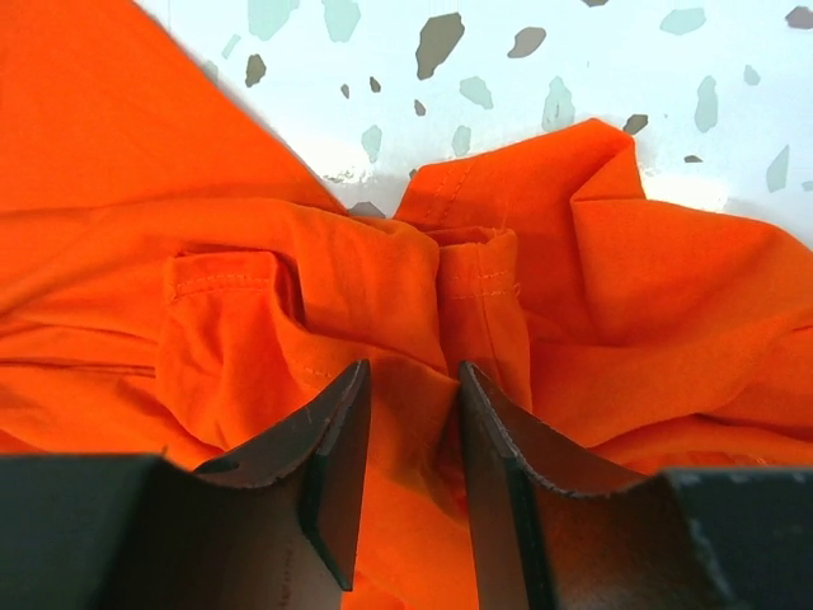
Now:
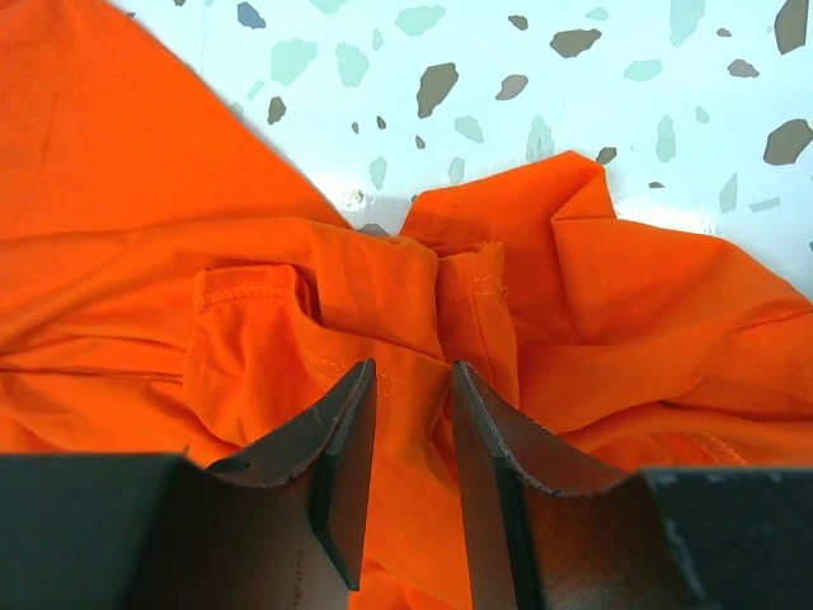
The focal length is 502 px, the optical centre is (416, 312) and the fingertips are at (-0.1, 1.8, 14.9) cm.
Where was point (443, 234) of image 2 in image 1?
[446, 215]
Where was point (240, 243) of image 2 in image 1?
[215, 226]
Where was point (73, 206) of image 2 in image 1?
[31, 181]
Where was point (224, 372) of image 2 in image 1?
[201, 370]
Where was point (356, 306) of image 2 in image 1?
[345, 305]
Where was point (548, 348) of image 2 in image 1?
[565, 350]
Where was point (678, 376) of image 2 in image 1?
[717, 386]
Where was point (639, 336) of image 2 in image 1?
[671, 337]
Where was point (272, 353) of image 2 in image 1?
[253, 350]
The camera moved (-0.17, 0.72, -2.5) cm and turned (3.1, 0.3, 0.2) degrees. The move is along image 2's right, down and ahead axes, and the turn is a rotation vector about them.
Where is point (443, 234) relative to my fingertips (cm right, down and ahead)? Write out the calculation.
Match in image 1: (446, 215)
Lens distortion: small
With the camera's turn undone = (446, 215) rotated by (-3.1, -0.3, -0.2) degrees = (443, 243)
Parallax in y = 243 - 234 = 9 px, too small to triangulate
Depth ≈ 21.3 cm
Right of the camera = (x - centre x) * depth / focal length = (443 - 416) * 21.3 / 502 = 1.1 cm
Down from the camera = (y - centre y) * depth / focal length = (234 - 312) * 21.3 / 502 = -3.3 cm
From the fingertips = (right, down, depth) - fingertips = (1.1, -3.3, 21.3) - (-0.1, 1.8, 14.9) = (1.2, -5.1, 6.4) cm
Between the fingers? no
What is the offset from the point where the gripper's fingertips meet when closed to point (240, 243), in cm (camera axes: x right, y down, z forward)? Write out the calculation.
Match in image 1: (215, 226)
Lens distortion: small
With the camera's turn undone = (215, 226) rotated by (-3.1, -0.3, -0.2) degrees = (213, 254)
Parallax in x = 213 - 240 = -27 px
Pixels from centre = 213 - 416 = -203 px
Depth = (focal length * move right - pixels from centre * move ahead) / parallax = (502 * (-0.17) - (-203) * (-2.5)) / (-27) = (-85.34 - 507.5) / (-27) = -592.84 / (-27) = 22.0 cm
Right of the camera = (x - centre x) * depth / focal length = (240 - 416) * 22.0 / 502 = -7.7 cm
Down from the camera = (y - centre y) * depth / focal length = (243 - 312) * 22.0 / 502 = -3.0 cm
From the fingertips = (right, down, depth) - fingertips = (-7.7, -3.0, 22.0) - (-0.1, 1.8, 14.9) = (-7.6, -4.8, 7.1) cm
Between the fingers? no
